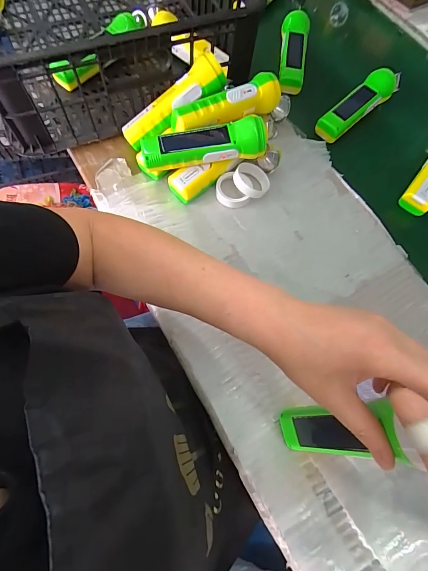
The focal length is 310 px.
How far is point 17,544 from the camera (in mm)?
131

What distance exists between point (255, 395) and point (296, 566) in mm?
160

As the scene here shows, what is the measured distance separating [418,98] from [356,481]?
0.669m

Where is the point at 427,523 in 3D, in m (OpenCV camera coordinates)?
(0.213, 0.238, 0.314)

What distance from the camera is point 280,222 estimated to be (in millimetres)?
440

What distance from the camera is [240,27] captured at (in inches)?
15.92

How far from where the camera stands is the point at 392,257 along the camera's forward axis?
420mm

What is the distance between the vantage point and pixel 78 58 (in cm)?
36.3

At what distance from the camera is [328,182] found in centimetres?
46.3

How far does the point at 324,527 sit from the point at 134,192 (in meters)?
0.455

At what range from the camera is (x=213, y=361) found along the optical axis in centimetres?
36.9

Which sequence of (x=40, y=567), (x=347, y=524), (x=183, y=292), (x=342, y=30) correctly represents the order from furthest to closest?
1. (x=342, y=30)
2. (x=347, y=524)
3. (x=183, y=292)
4. (x=40, y=567)

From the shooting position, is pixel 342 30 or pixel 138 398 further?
pixel 342 30

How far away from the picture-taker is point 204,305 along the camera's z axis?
263mm

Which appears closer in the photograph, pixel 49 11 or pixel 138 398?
pixel 138 398

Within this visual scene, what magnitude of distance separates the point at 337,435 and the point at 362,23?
0.785m

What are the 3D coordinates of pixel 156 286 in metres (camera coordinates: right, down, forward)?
(-0.049, 0.001, 0.269)

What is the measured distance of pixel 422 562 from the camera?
303mm

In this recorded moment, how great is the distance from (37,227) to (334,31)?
78.6 cm

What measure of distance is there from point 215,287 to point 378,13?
0.702 metres

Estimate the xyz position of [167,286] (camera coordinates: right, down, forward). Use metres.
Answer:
(-0.039, 0.001, 0.268)

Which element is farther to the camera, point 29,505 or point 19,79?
point 19,79

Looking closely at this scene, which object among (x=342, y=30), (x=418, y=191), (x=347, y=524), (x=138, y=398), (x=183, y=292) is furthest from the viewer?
(x=342, y=30)
